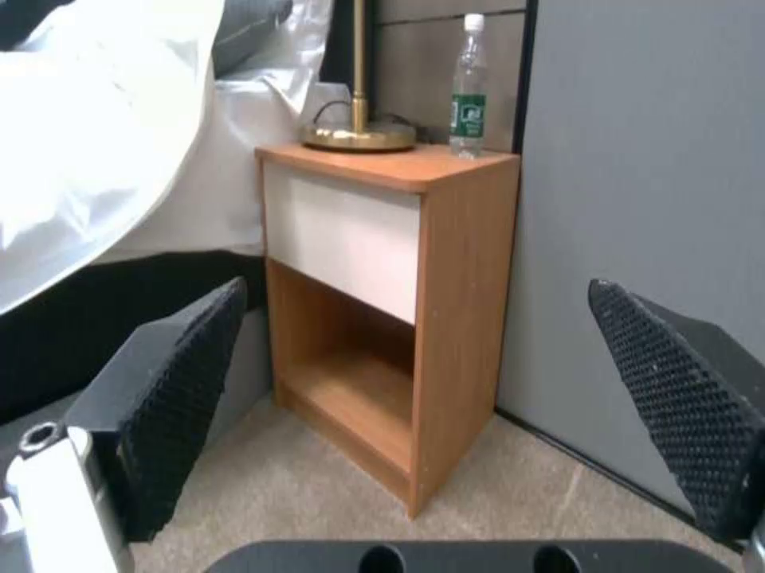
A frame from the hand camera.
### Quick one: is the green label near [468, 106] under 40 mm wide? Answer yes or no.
no

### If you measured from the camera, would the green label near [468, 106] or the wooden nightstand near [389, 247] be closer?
the wooden nightstand

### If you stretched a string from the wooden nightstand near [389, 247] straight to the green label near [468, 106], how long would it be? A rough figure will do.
25 cm

